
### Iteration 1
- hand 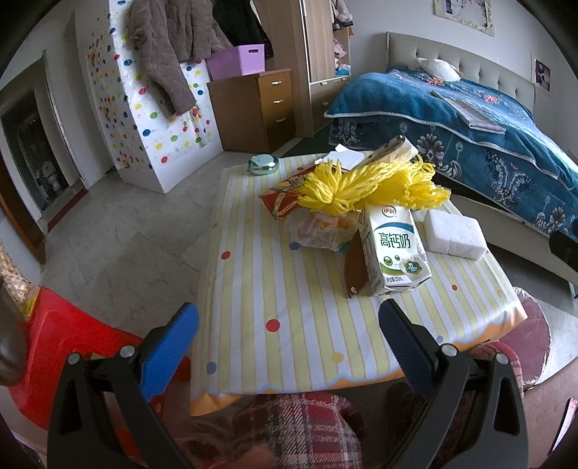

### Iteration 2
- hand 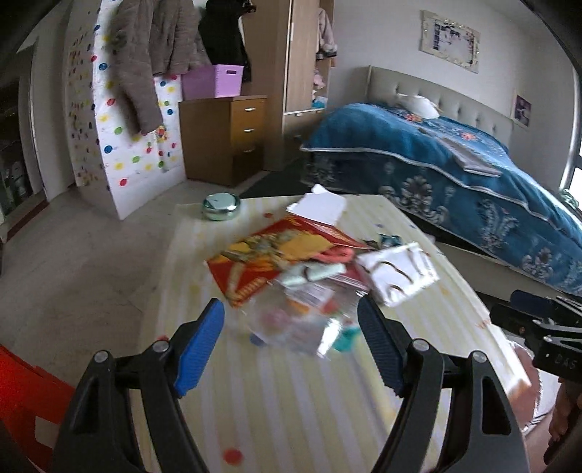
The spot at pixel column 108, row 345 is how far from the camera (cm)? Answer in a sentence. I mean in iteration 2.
Relative to the camera, the spot at pixel column 108, row 345 sits at a depth of 50.8 centimeters.

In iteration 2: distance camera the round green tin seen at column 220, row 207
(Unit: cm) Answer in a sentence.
The photo places the round green tin seen at column 220, row 207 at a depth of 33.6 centimeters.

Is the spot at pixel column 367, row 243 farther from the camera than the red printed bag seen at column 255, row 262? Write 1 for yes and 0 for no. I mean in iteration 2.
1

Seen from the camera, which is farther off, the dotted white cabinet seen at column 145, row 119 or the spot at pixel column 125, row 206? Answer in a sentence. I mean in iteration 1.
For the dotted white cabinet seen at column 145, row 119 versus the spot at pixel column 125, row 206, the deeper object is the spot at pixel column 125, row 206.

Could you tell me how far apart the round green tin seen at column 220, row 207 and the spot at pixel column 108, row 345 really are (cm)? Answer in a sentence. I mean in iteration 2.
distance from the round green tin seen at column 220, row 207 to the spot at pixel column 108, row 345 is roughly 65.5 centimeters

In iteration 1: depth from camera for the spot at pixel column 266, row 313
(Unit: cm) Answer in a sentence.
The spot at pixel column 266, row 313 is at a depth of 23.5 centimeters.

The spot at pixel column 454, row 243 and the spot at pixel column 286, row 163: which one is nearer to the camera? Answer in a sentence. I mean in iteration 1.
Of the spot at pixel column 286, row 163 and the spot at pixel column 454, row 243, the one nearer the lens is the spot at pixel column 454, row 243.

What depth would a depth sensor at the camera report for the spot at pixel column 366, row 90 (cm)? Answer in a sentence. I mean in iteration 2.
The photo places the spot at pixel column 366, row 90 at a depth of 186.5 centimeters.

